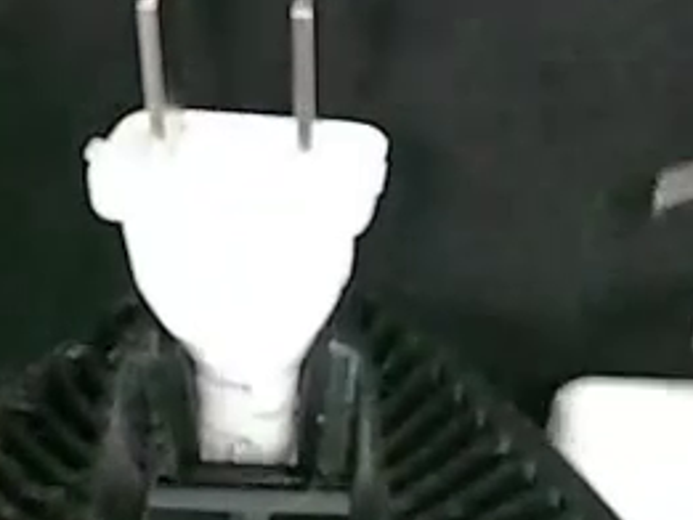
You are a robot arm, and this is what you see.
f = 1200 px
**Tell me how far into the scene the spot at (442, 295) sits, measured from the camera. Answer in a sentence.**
That's 12.6 cm.

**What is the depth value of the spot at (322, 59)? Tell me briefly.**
11.3 cm from the camera.

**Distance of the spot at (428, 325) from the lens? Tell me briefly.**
Somewhere near 12.8 cm.

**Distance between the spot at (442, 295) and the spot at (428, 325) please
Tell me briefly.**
Straight line: 0.4 cm.

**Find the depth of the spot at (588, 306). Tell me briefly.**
Roughly 12.8 cm from the viewpoint.

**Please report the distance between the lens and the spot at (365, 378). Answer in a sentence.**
The depth is 11.6 cm.

